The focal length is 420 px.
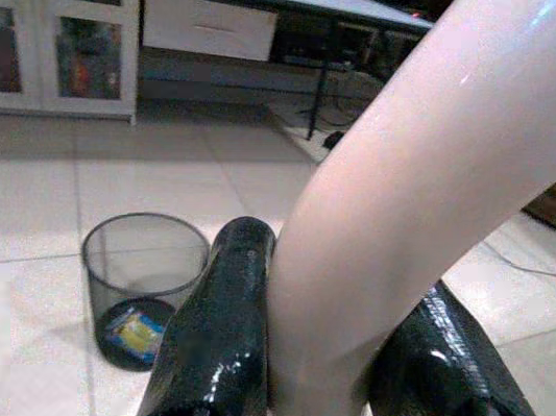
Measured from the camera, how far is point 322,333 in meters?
0.06

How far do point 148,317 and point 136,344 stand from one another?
0.08m

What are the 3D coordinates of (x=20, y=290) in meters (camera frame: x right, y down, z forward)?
(-0.551, 0.176, 0.897)

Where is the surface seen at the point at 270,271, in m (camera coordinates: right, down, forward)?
(-0.001, 0.010, 0.065)

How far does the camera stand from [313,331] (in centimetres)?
6.1

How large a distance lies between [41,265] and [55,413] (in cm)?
37.0

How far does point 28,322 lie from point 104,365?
0.613 ft

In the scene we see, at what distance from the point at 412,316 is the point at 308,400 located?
0.071ft

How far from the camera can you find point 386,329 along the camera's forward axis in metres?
0.06

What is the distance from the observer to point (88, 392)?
0.76 meters

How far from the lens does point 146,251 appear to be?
86.6cm

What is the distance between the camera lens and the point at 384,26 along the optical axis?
3.741ft

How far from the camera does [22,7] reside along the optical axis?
1.31m

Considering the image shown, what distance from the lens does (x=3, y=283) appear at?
905 millimetres

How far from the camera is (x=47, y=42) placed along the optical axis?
1387mm

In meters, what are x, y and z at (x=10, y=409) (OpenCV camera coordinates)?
(-0.450, 0.339, 0.707)

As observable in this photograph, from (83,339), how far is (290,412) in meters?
0.89

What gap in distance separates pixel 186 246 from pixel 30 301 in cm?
35.7
